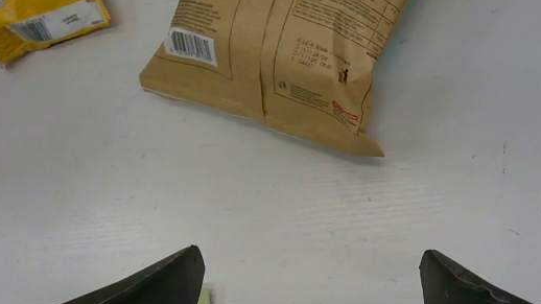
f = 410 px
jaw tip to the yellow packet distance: 375 mm
